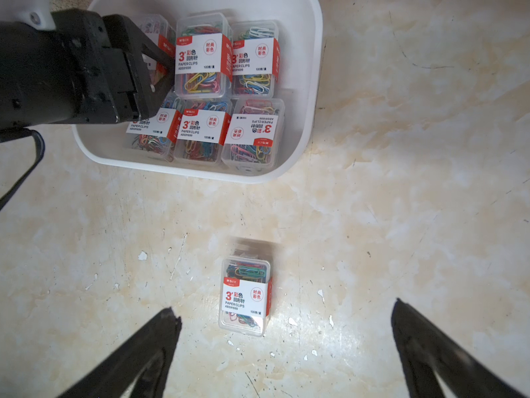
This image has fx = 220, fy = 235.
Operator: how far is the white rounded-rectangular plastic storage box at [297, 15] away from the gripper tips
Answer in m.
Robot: 0.234 m
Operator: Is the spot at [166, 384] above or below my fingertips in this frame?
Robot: below
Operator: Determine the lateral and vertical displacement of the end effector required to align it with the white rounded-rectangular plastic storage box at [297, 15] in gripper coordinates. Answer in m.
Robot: right 0.009 m; up 0.134 m
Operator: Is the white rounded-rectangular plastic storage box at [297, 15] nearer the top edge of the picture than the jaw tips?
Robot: yes
